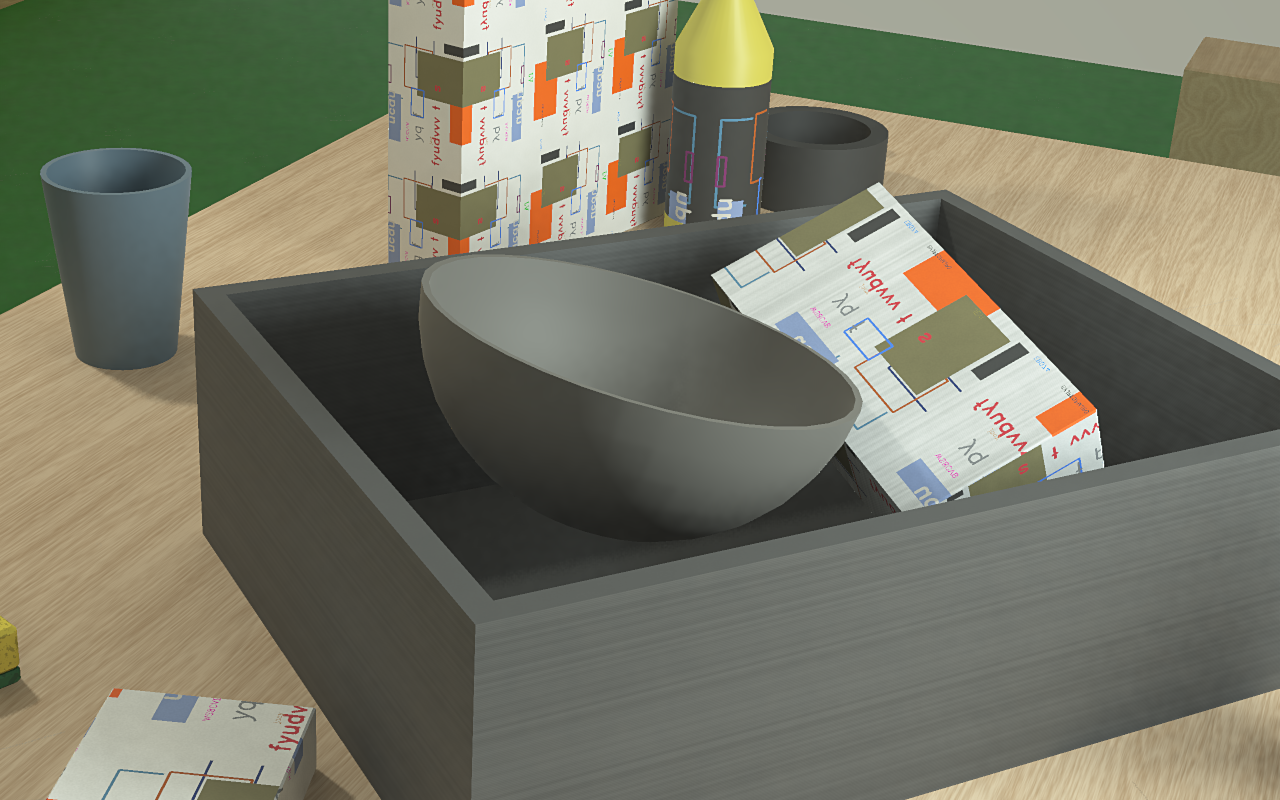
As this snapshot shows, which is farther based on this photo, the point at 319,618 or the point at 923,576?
the point at 319,618

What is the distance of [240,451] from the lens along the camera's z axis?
33.04 inches

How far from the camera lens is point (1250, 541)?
79.8 cm

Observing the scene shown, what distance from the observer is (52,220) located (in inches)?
41.07

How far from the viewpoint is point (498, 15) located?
1135 mm

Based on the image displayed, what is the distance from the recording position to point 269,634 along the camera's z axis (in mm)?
842

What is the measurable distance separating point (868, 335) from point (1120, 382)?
5.58 inches

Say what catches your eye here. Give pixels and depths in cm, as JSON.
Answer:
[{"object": "box", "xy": [916, 359], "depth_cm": 85.1}, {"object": "bowl", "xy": [639, 357], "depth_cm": 88.6}]

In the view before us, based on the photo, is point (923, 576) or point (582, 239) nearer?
point (923, 576)

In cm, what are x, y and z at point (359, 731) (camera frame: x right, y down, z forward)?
(-10.5, 12.4, 75.4)

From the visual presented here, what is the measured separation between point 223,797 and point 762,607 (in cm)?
19.7

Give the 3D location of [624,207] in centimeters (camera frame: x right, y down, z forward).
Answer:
(-1.0, -12.5, 130.1)

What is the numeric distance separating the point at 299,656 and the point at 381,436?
149mm

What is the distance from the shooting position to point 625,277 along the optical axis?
2.900 feet

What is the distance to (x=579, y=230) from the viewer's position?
1265 millimetres

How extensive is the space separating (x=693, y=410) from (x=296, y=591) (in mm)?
191

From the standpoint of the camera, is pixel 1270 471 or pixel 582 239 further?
pixel 582 239

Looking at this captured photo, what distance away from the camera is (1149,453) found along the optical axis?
3.023 feet
